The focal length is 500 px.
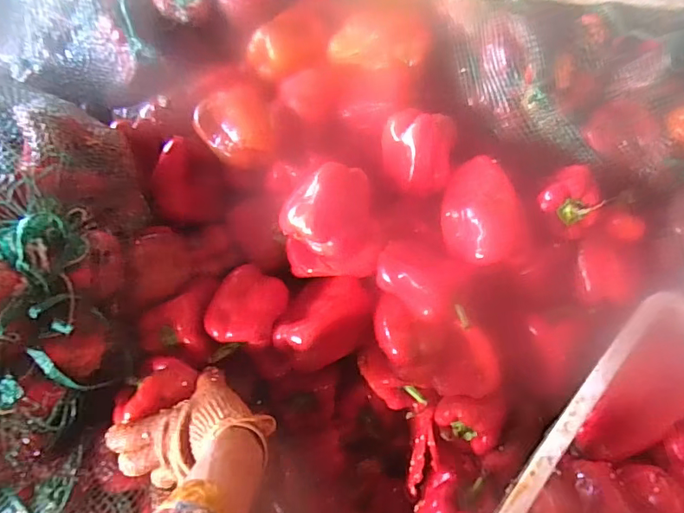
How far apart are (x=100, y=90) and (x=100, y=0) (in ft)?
0.42

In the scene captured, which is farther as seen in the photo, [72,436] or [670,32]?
[670,32]

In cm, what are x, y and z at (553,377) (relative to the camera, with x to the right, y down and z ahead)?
(23.7, 13.6, 56.2)

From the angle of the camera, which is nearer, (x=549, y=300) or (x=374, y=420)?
(x=549, y=300)

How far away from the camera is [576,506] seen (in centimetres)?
43.7

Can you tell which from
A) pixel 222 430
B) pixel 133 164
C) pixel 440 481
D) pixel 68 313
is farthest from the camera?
pixel 133 164

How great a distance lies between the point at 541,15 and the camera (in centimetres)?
61.6

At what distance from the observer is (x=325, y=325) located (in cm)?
53.6

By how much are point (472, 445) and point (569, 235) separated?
0.25 m

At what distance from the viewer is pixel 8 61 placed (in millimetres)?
849

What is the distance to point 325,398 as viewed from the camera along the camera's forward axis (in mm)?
624

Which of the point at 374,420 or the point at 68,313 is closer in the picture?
the point at 68,313

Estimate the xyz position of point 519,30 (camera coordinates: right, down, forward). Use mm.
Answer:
(209, -267, 595)

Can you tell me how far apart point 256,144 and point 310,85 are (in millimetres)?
129

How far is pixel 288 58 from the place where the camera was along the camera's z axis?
698mm

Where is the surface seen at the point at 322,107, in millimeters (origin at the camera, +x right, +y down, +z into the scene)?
(-24, -186, 632)

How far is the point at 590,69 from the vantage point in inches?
23.58

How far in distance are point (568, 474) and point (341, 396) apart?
0.29 metres

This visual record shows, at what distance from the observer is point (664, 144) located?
1.914 ft

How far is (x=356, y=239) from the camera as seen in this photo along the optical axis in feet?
1.78

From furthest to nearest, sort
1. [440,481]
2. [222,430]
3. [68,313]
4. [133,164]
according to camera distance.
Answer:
[133,164] → [440,481] → [68,313] → [222,430]

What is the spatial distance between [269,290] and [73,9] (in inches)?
22.40

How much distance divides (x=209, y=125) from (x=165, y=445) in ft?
1.15
